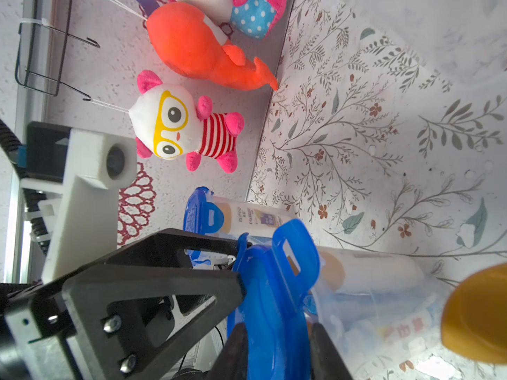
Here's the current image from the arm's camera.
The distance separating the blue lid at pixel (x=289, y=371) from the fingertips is 0.01m.
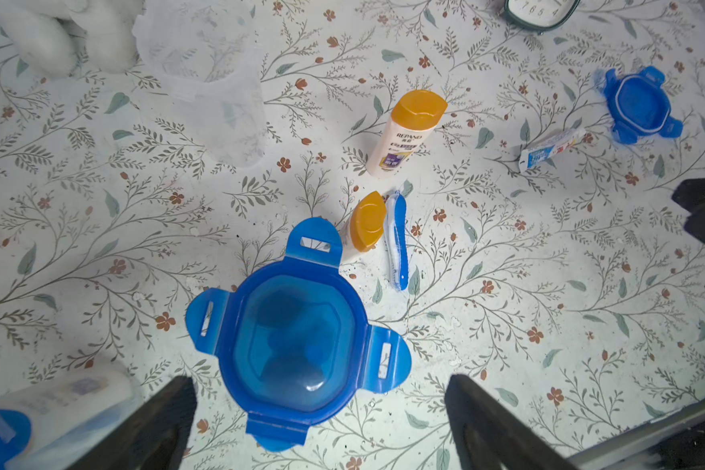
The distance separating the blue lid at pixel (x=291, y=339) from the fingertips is 0.06m.
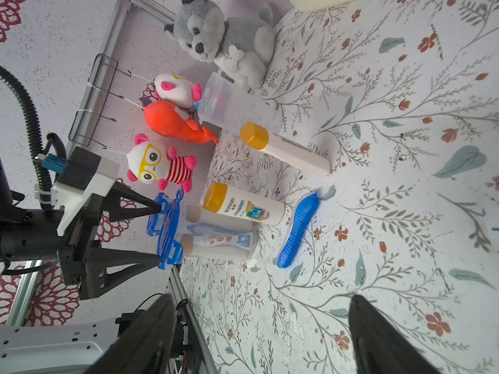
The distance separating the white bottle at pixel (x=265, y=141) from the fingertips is 0.17m.
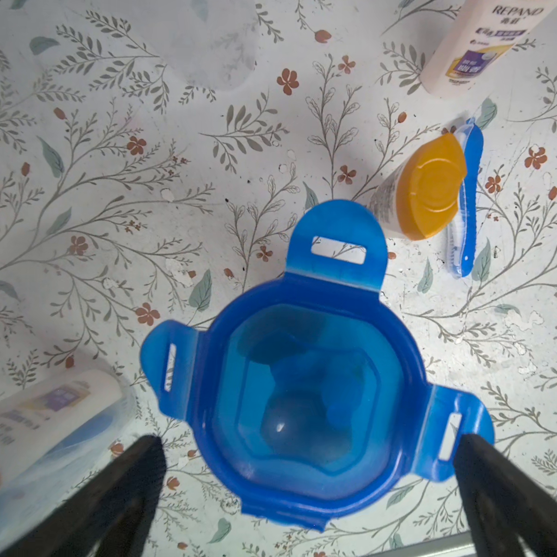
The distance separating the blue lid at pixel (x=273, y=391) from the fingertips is 0.02m.
